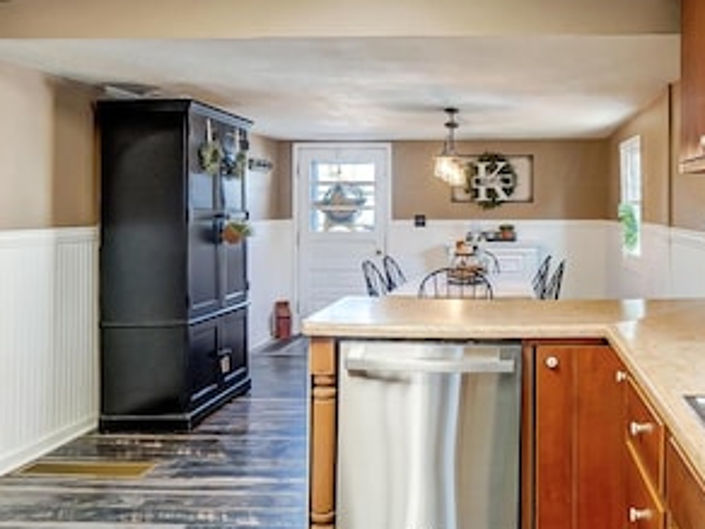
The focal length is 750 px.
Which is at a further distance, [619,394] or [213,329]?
[213,329]

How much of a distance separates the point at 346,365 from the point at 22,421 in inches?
89.8

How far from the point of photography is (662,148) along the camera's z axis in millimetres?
4291

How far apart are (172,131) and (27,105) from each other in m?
0.77

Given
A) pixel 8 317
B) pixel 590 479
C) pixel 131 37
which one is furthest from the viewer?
pixel 8 317

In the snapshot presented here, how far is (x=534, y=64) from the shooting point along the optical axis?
3429 millimetres

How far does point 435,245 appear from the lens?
7.78 metres

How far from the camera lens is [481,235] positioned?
7.58m

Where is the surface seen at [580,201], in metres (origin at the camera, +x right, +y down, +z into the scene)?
(2.35, -0.63, 7.47)

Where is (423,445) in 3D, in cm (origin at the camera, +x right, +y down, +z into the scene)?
(25, 60, 262)

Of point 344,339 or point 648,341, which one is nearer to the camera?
point 648,341

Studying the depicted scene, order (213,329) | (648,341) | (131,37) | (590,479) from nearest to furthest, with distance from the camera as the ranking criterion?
(648,341) < (590,479) < (131,37) < (213,329)

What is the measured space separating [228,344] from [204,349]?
1.30 ft

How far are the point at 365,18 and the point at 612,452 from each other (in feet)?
6.14

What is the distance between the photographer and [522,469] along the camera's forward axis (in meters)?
2.59

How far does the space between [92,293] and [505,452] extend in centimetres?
298

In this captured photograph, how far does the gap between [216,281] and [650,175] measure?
2.92 metres

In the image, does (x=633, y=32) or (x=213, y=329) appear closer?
(x=633, y=32)

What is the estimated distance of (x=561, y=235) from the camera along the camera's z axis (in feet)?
24.7

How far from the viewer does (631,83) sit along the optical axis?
3.86 meters

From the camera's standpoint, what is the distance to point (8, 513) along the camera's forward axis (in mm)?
3634

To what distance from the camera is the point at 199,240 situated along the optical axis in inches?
191

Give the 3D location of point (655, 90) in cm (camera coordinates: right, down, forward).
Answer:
(178, -101, 411)
